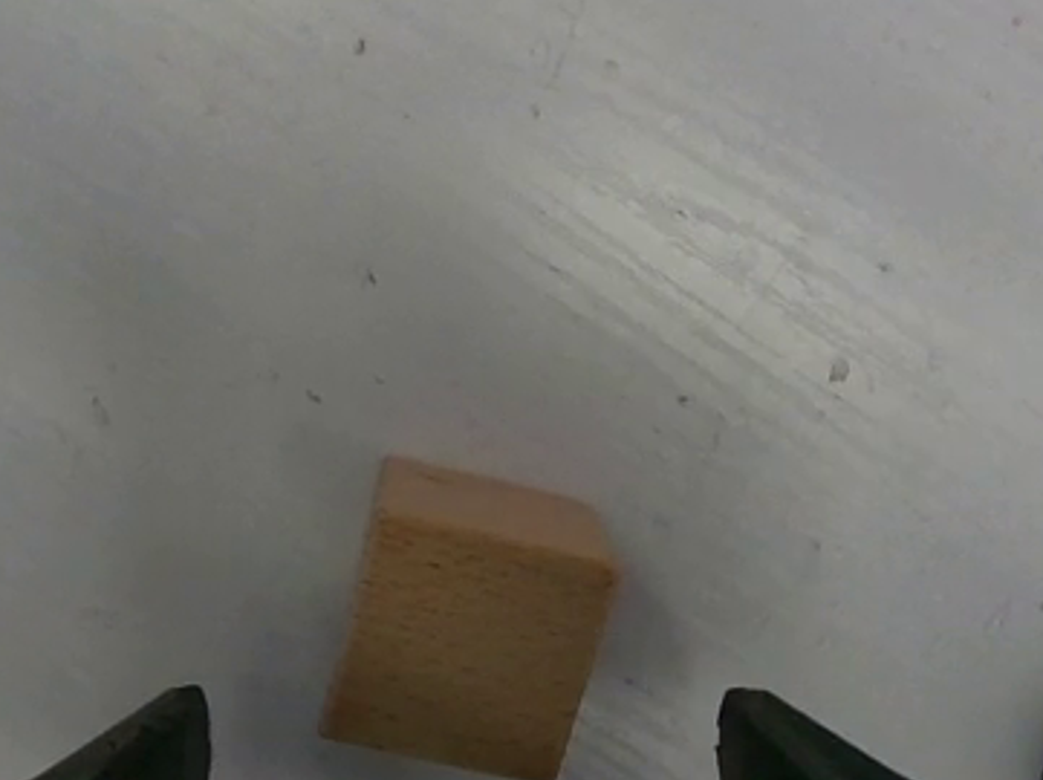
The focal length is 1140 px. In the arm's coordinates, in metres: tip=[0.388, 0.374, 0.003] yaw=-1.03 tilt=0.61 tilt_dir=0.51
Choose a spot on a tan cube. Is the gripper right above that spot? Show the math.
Tan cube: at (492, 576)
Spot straight below the gripper: (474, 689)
Gap right in the image ≈ 0.002 m
Gap up in the image ≈ 0.020 m
Image right, in the arm's axes = (cos(yaw), sin(yaw)) = (cos(-1.03), sin(-1.03)) = (0.515, -0.857)
Image up, in the arm's axes = (-sin(yaw), cos(yaw)) = (0.857, 0.515)
Move = gap right × image right + gap up × image up = 0.002 × (0.515, -0.857) + 0.020 × (0.857, 0.515) = (0.018, 0.009) m
Target = tip + move = (0.388, 0.374) + (0.018, 0.009) = (0.406, 0.383) m
Length of the move = √(0.018² + 0.009²) = 0.02012 m
Lined up (within 0.02 m)? 0.02012 ≥ 0.02, so no
